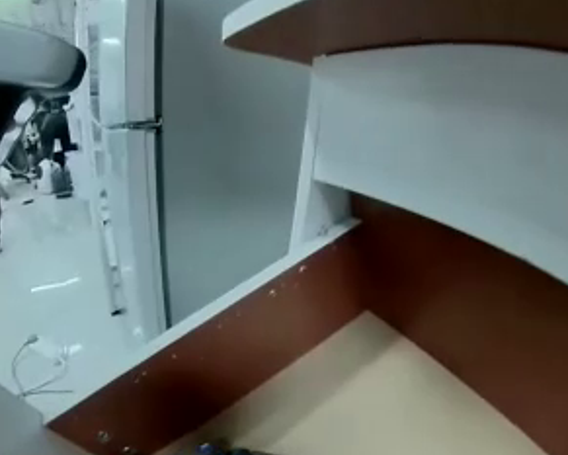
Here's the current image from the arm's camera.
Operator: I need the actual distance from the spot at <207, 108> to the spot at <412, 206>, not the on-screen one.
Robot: 46.8 cm
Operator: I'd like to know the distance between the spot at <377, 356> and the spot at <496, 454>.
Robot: 12.1 cm
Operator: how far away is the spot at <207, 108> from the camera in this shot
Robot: 52.3 cm
